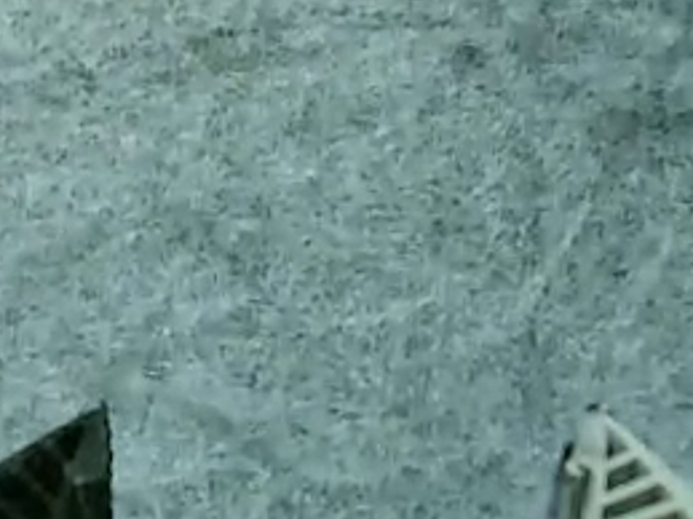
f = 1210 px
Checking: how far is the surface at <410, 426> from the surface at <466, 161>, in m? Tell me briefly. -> Straight-line distance, the surface at <410, 426> to the surface at <466, 161>: 0.042 m.
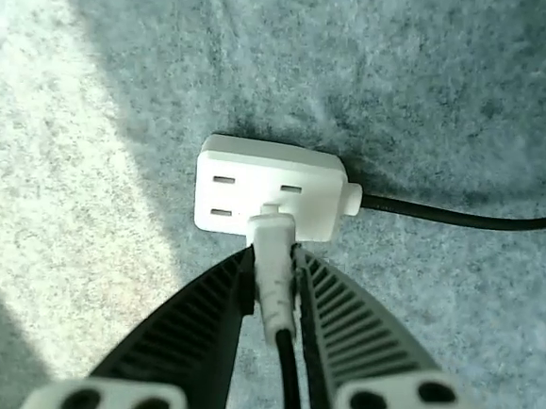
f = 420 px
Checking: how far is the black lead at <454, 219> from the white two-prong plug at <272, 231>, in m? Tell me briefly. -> Straight-line distance, the black lead at <454, 219> to the white two-prong plug at <272, 231>: 0.070 m.
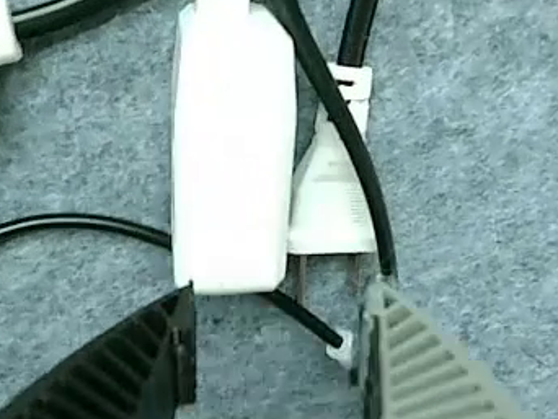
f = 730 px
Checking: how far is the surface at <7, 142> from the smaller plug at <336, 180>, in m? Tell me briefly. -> Straight-line distance, the surface at <7, 142> to the smaller plug at <336, 180>: 0.067 m.
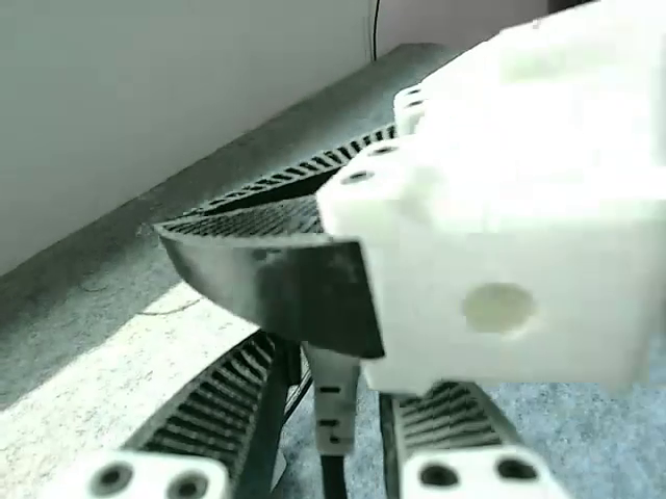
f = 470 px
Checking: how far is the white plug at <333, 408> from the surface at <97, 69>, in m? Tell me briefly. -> Straight-line distance, the white plug at <333, 408> to the surface at <97, 69>: 0.437 m.
